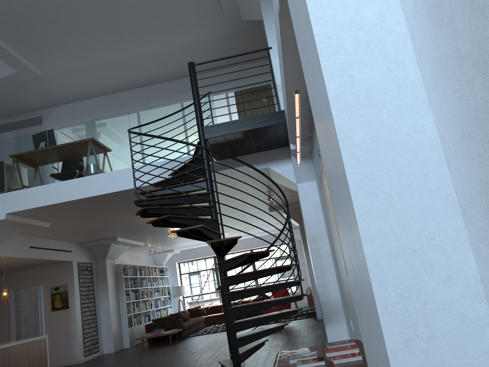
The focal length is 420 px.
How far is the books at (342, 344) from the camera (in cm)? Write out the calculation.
Edges: (326, 345), (354, 341)
Real size ≈ 27.4 cm
Apparent size = √((354 − 326)² + (345 − 341)²) = 28 px
Distance = focal length × real size ÷ apparent size = 420 × 27.4 ÷ 28 = 411.0 cm
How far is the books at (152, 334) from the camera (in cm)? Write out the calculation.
Edges: (144, 336), (159, 332)
Real size ≈ 43.3 cm
Apparent size = √((159 − 144)² + (336 − 332)²) = 16 px
Distance = focal length × real size ÷ apparent size = 420 × 43.3 ÷ 16 = 1136.6 cm
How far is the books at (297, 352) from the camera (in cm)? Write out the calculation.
Edges: (286, 354), (309, 349)
Real size ≈ 21.7 cm
Apparent size = √((309 − 286)² + (354 − 349)²) = 24 px
Distance = focal length × real size ÷ apparent size = 420 × 21.7 ÷ 24 = 379.8 cm
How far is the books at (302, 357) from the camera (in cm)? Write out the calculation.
Edges: (288, 359), (317, 353)
Real size ≈ 25.7 cm
Apparent size = √((317 − 288)² + (359 − 353)²) = 30 px
Distance = focal length × real size ÷ apparent size = 420 × 25.7 ÷ 30 = 359.8 cm
